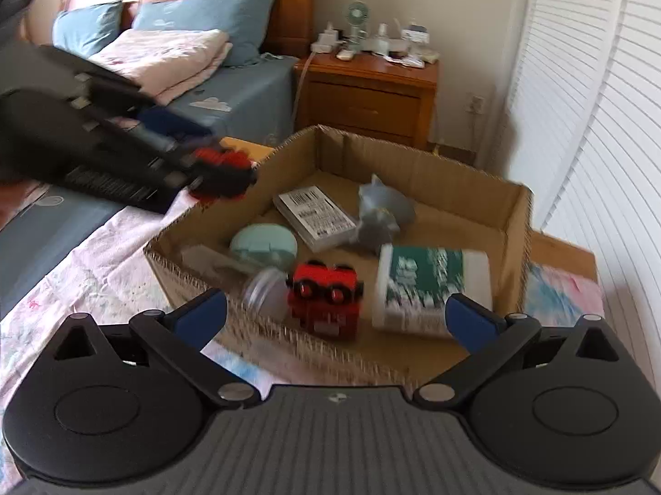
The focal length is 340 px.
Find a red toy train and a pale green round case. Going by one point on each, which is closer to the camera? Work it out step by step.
Red toy train: at (326, 299), depth: about 22.1 cm
Pale green round case: at (265, 249), depth: about 27.7 cm
Comparison: 22.1 < 27.7
Closer: red toy train
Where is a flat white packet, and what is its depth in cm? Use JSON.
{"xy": [315, 217], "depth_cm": 32.5}
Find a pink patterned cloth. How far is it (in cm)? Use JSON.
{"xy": [98, 267], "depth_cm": 29.3}
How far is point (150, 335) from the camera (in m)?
0.07
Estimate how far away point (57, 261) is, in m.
0.40
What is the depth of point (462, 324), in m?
0.12
